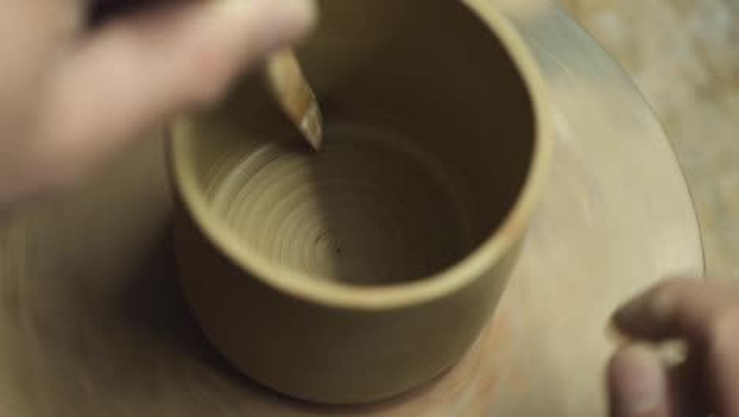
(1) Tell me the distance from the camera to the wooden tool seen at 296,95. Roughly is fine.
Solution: 376mm.
